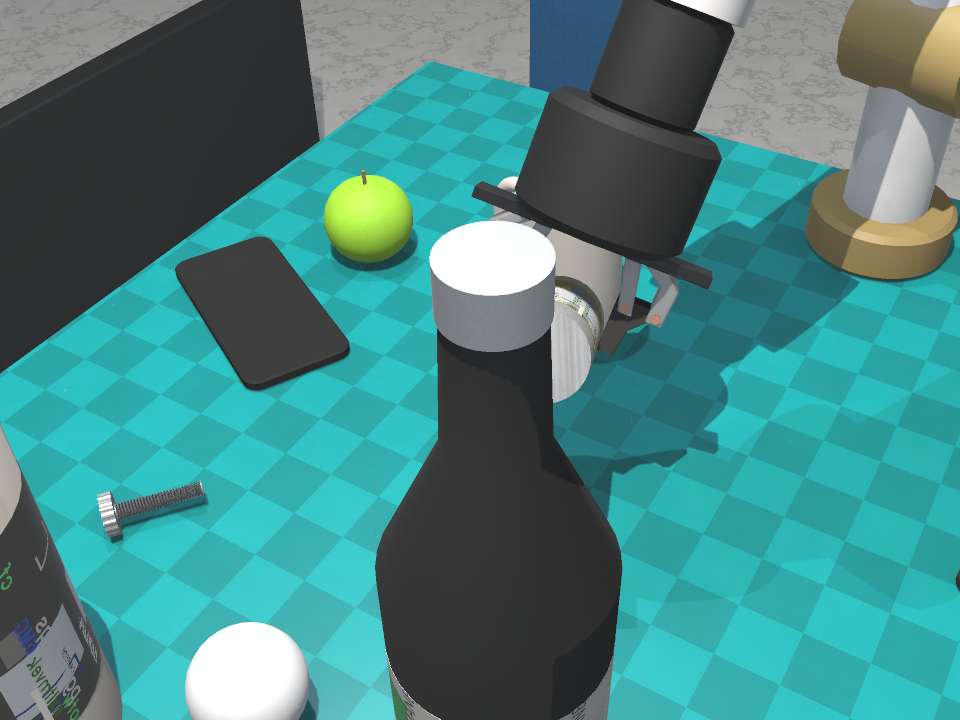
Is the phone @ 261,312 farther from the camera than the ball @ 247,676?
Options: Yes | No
Yes

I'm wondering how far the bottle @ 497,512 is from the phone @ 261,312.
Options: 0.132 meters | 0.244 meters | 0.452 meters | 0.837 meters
0.452 meters

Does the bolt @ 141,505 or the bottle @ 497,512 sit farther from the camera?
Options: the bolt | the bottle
the bolt

